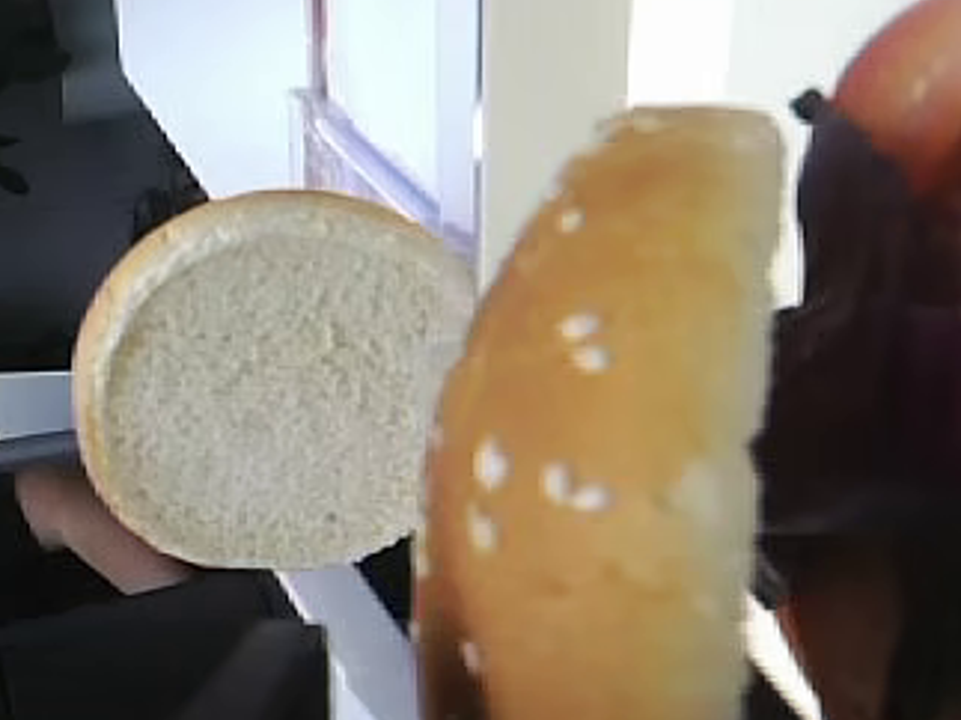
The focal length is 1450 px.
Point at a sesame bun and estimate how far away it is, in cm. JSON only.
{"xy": [587, 537], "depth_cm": 8.8}
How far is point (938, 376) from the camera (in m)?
0.123
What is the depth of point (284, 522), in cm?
32.0
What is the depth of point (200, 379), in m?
0.301
